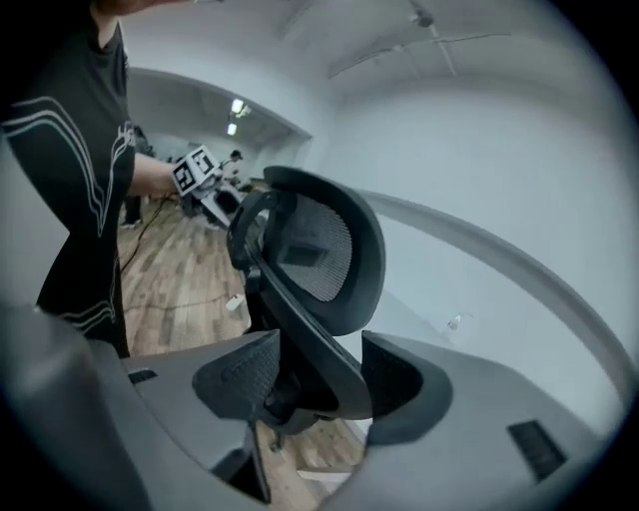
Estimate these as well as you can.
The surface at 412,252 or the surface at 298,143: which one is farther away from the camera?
The surface at 298,143.

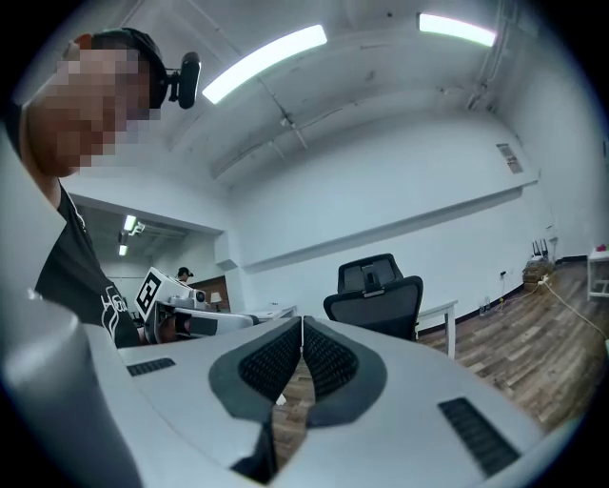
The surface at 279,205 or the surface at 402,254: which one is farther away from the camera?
The surface at 279,205.

